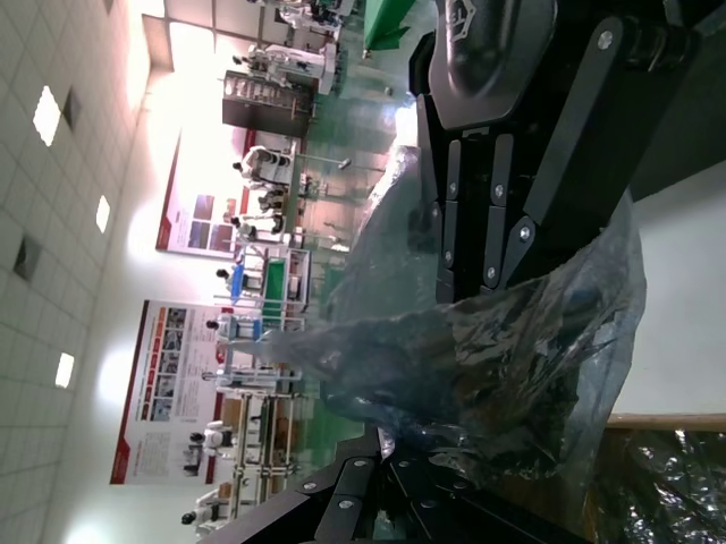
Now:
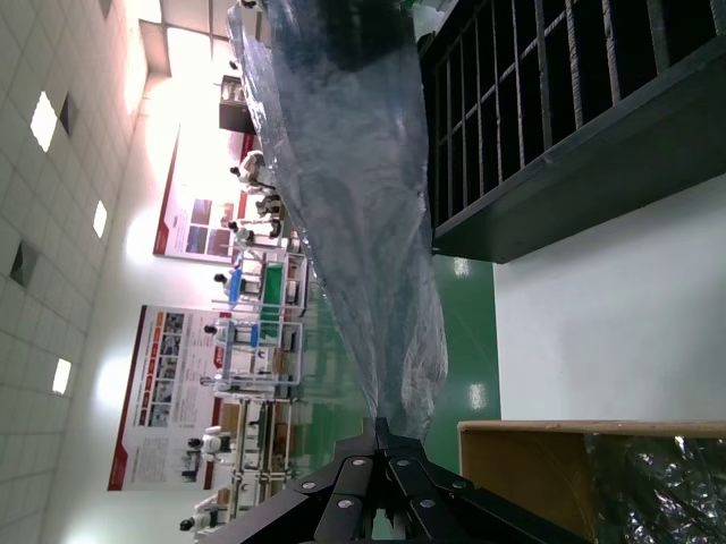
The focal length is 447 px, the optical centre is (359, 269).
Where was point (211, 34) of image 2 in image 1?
[214, 29]
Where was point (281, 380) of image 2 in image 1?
[283, 375]
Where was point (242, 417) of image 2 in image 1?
[243, 412]
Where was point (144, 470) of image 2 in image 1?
[146, 464]
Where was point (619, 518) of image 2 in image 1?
[620, 512]
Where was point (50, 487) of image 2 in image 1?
[53, 480]
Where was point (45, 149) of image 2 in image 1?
[48, 143]
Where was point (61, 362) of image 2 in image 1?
[64, 356]
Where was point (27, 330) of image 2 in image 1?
[30, 324]
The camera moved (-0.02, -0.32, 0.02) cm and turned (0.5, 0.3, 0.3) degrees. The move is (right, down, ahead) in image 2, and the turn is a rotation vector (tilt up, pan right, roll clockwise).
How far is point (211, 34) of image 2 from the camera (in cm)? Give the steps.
Same point in image 1: (214, 29)
Lens distortion: small
Corrected for the turn = (214, 29) rotated by (-0.5, -0.3, -0.3) degrees = (211, 34)
Shift in x = 211 - 211 = 0 px, too small to triangulate
Depth by eye: about 681.2 cm
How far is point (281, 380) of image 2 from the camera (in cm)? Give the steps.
Same point in image 1: (283, 375)
Lens distortion: small
Corrected for the turn = (283, 375) rotated by (-0.5, -0.3, -0.3) degrees = (281, 380)
Shift in x = 281 - 281 = 0 px, too small to triangulate
Depth by eye: about 585.4 cm
